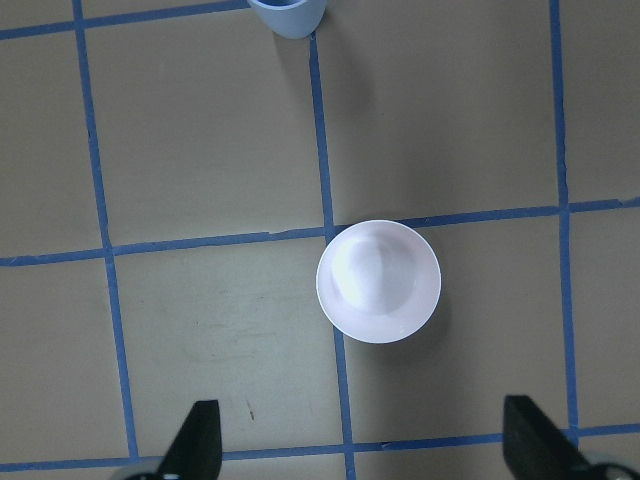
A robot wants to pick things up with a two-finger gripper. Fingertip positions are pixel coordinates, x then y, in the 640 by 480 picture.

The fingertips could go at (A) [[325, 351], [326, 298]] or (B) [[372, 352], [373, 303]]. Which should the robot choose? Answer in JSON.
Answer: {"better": "B", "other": "finger_hits_object"}

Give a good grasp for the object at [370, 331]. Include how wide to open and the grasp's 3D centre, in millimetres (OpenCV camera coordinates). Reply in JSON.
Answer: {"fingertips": [[387, 346], [391, 303]], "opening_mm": 45, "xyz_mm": [66, 88, 471]}

